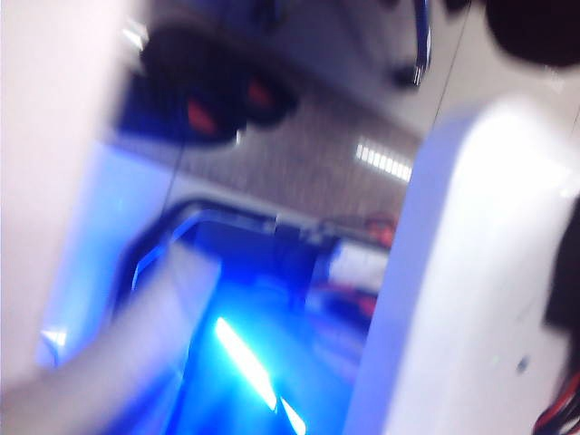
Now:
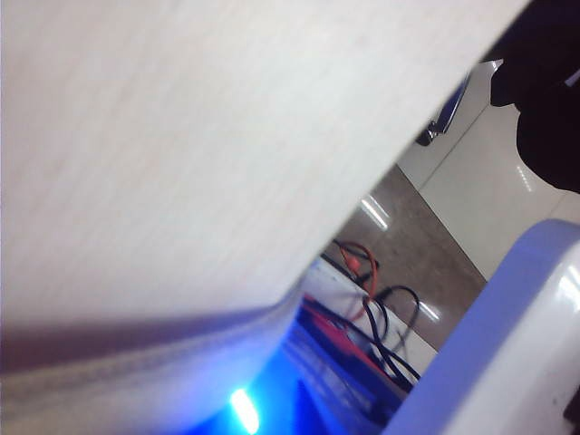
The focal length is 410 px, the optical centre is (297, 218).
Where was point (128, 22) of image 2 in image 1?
out of view
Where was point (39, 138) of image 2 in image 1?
out of view
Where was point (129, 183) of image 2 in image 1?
out of view
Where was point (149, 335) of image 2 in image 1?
out of view
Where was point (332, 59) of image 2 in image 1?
out of view
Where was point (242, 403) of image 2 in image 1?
out of view
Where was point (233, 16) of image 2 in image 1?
out of view
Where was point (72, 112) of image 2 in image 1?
out of view
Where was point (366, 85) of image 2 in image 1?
out of view
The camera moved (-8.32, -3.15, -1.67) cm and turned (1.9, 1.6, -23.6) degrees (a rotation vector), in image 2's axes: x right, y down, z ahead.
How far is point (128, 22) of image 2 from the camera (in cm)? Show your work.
Match in image 1: out of view, so can't triangulate
Depth by eye ≈ 5.6 cm
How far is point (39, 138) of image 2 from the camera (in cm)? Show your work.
Match in image 1: out of view, so can't triangulate
Depth by eye ≈ 5.7 cm
